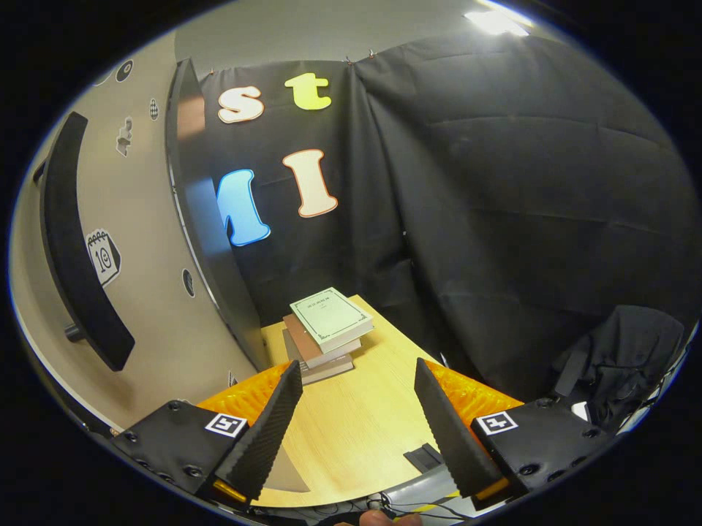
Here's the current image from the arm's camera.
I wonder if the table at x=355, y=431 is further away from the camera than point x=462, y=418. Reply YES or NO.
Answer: YES
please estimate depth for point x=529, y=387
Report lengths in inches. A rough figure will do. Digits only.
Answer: 24
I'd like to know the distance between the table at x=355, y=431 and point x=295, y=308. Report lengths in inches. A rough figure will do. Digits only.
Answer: 18
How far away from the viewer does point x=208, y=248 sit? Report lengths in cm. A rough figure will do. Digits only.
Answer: 36
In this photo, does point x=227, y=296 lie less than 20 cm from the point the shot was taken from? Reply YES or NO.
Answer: NO
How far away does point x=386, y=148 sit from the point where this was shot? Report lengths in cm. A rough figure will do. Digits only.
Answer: 83
